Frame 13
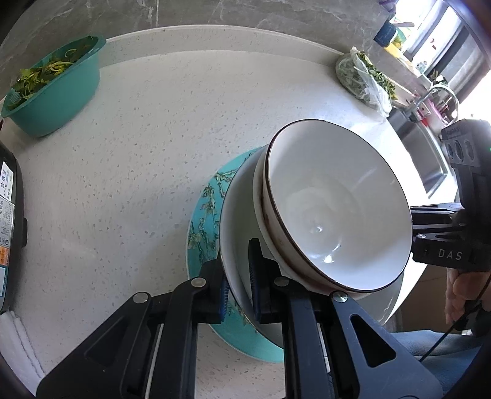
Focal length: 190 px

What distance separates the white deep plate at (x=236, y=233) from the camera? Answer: It's about 0.099 metres away.
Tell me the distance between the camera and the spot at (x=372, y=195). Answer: About 0.148 metres.
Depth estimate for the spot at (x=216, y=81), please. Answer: It's about 0.289 metres away.
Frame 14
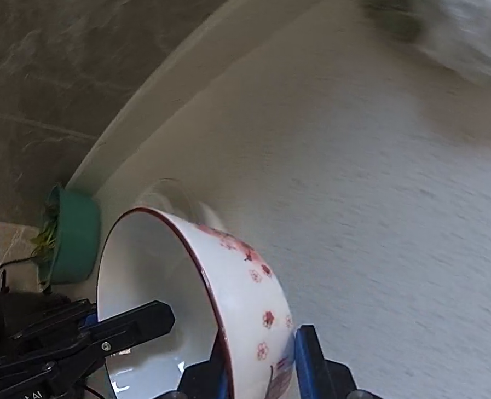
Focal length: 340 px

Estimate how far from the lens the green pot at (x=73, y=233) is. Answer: About 0.509 metres.
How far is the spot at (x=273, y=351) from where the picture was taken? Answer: Roughly 0.102 metres from the viewpoint.
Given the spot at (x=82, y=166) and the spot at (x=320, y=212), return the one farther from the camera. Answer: The spot at (x=82, y=166) is further away.
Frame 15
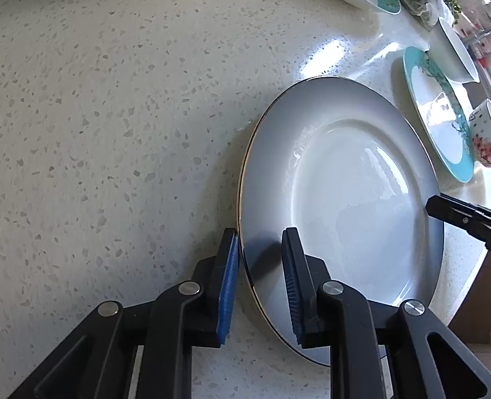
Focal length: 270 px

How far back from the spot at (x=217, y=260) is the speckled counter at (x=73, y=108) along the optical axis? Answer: The gap is 0.023 metres.
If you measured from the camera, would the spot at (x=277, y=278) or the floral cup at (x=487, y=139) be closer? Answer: I'd say the spot at (x=277, y=278).
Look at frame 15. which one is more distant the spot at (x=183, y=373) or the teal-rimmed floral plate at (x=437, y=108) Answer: My answer is the teal-rimmed floral plate at (x=437, y=108).
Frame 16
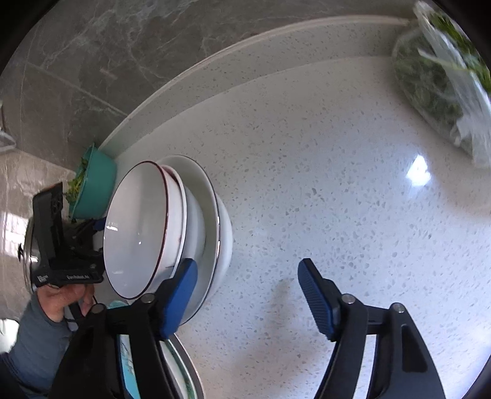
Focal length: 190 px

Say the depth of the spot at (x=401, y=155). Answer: The camera is 0.115 metres from the spot at (x=401, y=155).
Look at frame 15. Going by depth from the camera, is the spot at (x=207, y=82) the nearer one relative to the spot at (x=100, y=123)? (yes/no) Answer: No
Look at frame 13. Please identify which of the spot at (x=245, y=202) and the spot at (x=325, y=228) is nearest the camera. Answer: the spot at (x=245, y=202)
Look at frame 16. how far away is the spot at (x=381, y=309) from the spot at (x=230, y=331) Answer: It's about 0.134 metres.
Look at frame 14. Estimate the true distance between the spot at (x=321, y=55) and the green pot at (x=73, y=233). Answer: Around 0.461 metres, point to point.
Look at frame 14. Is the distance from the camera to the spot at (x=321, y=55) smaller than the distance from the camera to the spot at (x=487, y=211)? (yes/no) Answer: No
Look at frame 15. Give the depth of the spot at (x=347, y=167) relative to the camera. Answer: Around 0.190 metres.
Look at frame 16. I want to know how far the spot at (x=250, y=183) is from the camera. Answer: It's 0.179 metres away.
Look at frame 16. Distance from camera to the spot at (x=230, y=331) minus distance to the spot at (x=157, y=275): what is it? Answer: 0.055 metres farther.
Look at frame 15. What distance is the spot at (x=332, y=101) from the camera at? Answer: Estimated at 0.178 metres.
